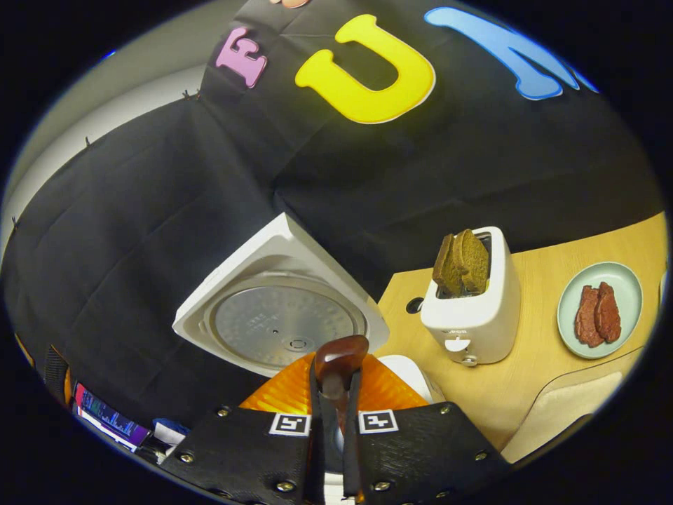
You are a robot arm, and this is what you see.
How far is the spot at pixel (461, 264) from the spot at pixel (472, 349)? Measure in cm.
15.2 centimetres

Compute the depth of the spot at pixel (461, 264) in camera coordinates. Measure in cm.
28.0 centimetres

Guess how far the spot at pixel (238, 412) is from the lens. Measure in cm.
5.9 centimetres

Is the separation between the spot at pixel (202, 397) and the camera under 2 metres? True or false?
true

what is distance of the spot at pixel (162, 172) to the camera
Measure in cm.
76.5 centimetres

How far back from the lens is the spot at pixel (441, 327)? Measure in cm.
26.3 centimetres

